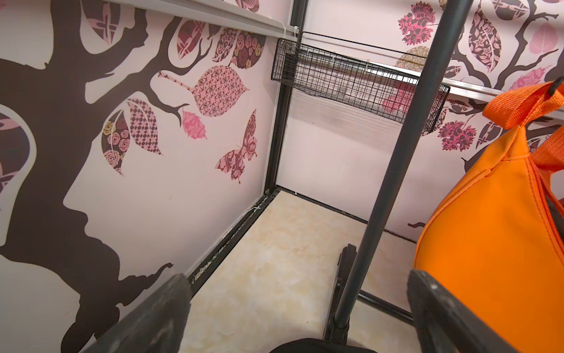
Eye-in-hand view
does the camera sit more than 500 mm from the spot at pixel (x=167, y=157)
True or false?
False
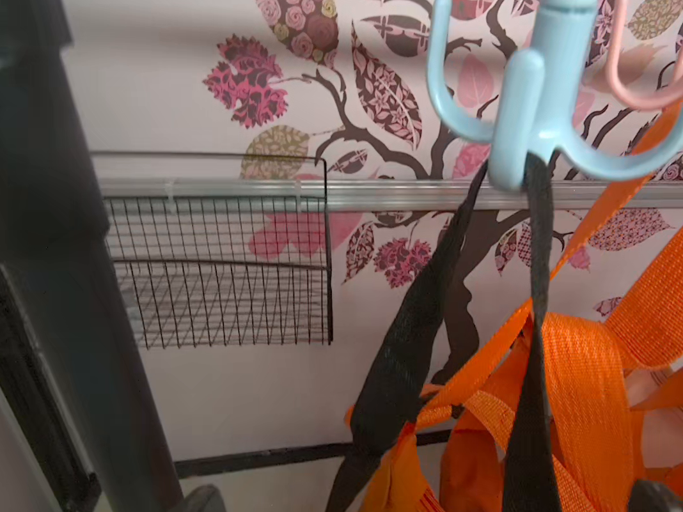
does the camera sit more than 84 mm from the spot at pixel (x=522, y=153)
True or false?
True
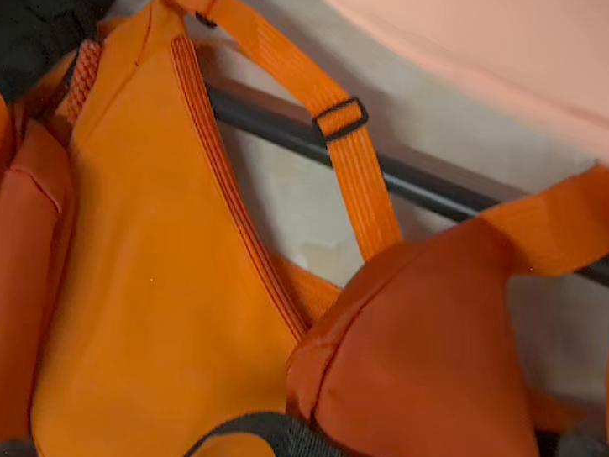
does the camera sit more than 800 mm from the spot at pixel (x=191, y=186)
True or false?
False
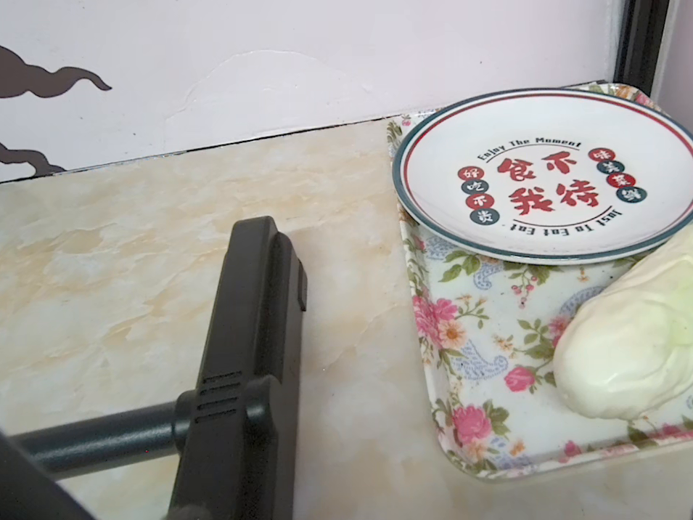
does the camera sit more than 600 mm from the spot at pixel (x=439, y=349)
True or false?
False
